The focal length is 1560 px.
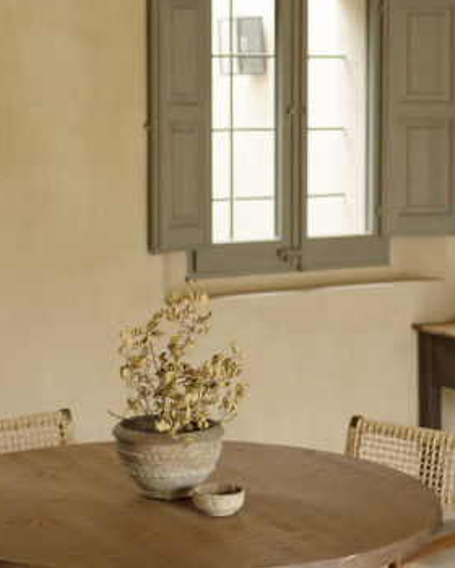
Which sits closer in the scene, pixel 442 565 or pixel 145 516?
pixel 145 516

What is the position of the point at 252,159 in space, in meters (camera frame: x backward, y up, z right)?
(-6.34, 0.50, 0.10)

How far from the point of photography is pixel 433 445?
440 centimetres

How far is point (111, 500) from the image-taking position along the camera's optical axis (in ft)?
12.3

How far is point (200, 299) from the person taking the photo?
3819mm

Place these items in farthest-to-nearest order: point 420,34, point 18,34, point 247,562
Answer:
point 420,34 > point 18,34 > point 247,562

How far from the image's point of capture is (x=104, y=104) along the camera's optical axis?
576 centimetres

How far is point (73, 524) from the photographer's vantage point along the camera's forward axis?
138 inches

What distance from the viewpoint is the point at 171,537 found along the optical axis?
340 cm

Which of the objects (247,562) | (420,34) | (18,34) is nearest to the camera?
(247,562)

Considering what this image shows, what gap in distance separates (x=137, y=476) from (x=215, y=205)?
268 cm

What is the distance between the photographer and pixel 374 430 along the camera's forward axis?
4.56m

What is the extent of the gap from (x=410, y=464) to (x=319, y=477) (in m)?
0.55

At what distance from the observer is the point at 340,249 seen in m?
6.54

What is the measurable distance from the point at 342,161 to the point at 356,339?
2.52 ft

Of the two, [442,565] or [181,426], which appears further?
[442,565]

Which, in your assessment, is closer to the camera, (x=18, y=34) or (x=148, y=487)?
(x=148, y=487)

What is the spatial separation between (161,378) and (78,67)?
7.55 ft

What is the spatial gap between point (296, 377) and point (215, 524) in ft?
9.21

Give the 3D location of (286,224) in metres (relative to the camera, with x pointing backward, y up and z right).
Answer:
(-6.37, 0.24, 0.24)

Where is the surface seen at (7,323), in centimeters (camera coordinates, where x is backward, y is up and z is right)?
(-561, -14, -80)

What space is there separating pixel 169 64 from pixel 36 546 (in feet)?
9.66

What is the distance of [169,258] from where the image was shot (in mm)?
6053
